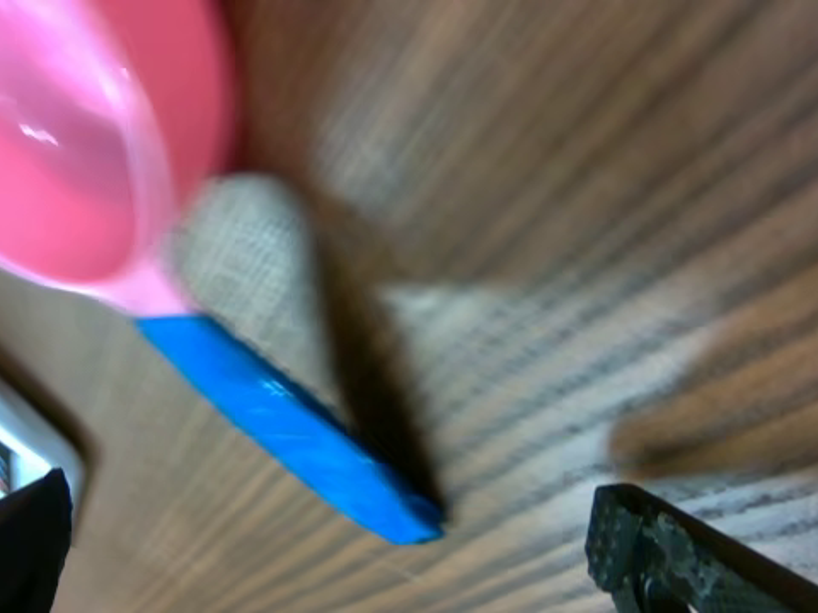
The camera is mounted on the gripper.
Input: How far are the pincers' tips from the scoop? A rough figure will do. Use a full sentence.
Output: The gap from the gripper tips to the scoop is around 0.10 metres.
